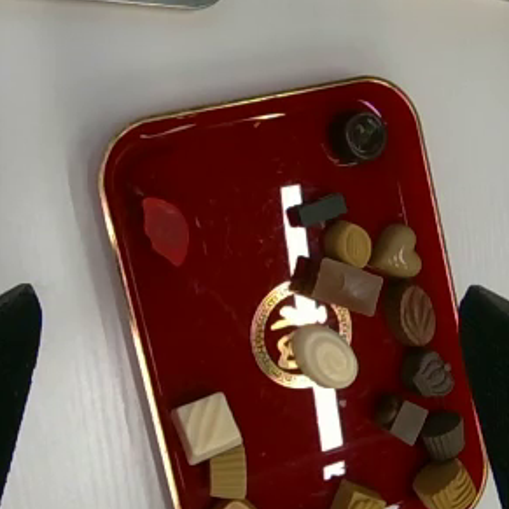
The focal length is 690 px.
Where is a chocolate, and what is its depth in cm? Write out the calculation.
Position in the image: (443, 434)
Edge pixels: (442, 411), (442, 460)
Span in the image = 460 - 411 = 49 px
Physical span ~ 2.5 cm
Depth = focal length * physical span / span in the image = 690 * 2.5 / 49 = 35.2 cm
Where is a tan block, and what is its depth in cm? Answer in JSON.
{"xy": [357, 508], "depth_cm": 34.2}
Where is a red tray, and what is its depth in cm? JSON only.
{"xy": [230, 163], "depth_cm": 33.6}
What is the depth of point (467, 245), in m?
0.388
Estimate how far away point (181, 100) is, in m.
0.331
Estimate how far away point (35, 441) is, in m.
0.307
